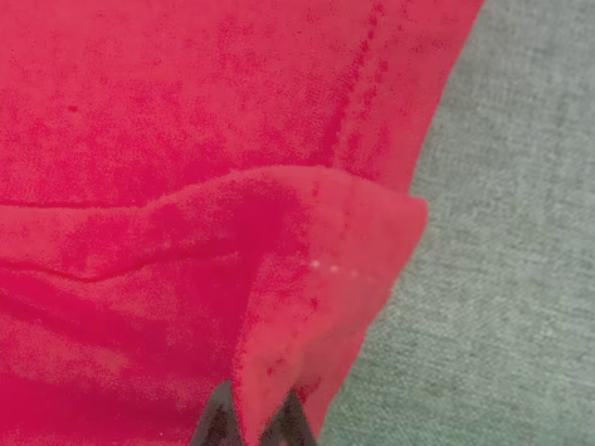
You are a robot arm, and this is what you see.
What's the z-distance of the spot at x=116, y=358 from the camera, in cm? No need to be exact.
11 centimetres

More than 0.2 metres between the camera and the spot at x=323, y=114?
no

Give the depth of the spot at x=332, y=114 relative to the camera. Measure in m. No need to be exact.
0.12 metres

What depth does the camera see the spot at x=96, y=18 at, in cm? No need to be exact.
13 centimetres

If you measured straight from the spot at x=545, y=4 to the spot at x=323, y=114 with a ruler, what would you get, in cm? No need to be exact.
6 centimetres

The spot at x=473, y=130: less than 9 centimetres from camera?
no

